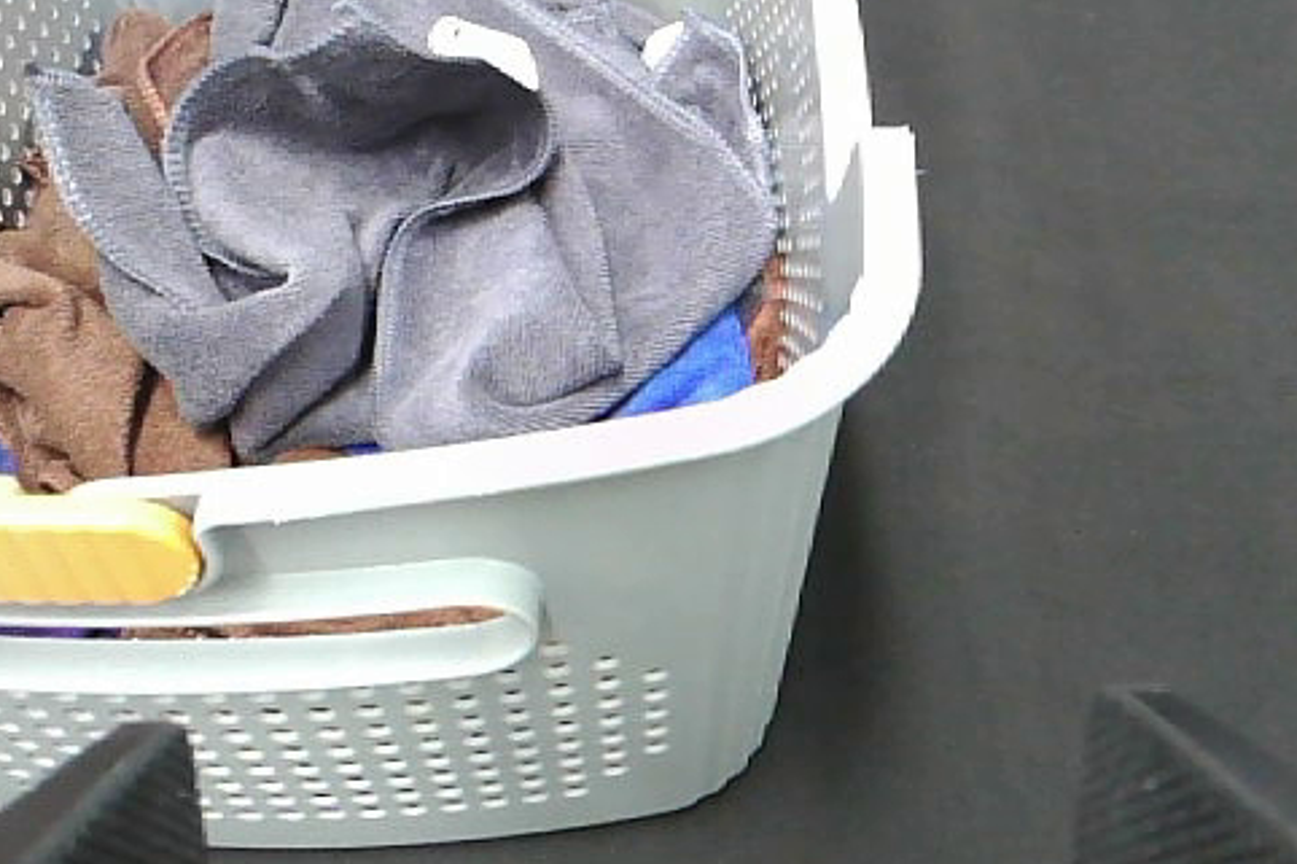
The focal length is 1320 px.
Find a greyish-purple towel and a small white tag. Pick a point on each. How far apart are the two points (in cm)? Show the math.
Greyish-purple towel: pixel (429, 203), depth ≈ 42.3 cm
Small white tag: pixel (480, 49), depth ≈ 37.2 cm
Difference in the image plane ≈ 4.0 cm
Depth difference = 42.3 − 37.2 = 5.1 cm
Total distance = √(difference in the image plane² + depth difference²) = √(4.0² + 5.1²) = 6.5 cm
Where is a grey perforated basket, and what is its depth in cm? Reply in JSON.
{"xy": [660, 561], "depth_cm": 24.2}
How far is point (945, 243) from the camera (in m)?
0.499
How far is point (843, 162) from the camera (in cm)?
29.2
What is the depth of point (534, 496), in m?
0.215
